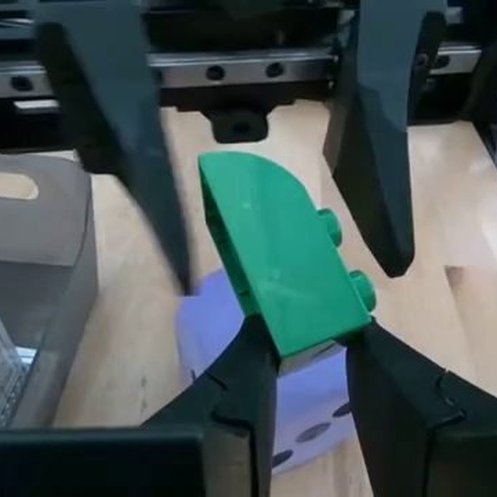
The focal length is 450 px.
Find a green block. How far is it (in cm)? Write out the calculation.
Location: (275, 236)
Opposite edges: (228, 152), (332, 343)
Span in pixels = √((332 - 228)² + (343 - 152)²) = 217 px
Physical span ≈ 4.6 cm
Distance = focal length × physical span / span in pixels = 450 × 4.6 / 217 = 9.5 cm
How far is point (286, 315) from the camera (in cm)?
8.8
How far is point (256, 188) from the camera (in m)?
0.097
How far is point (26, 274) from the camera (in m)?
0.293
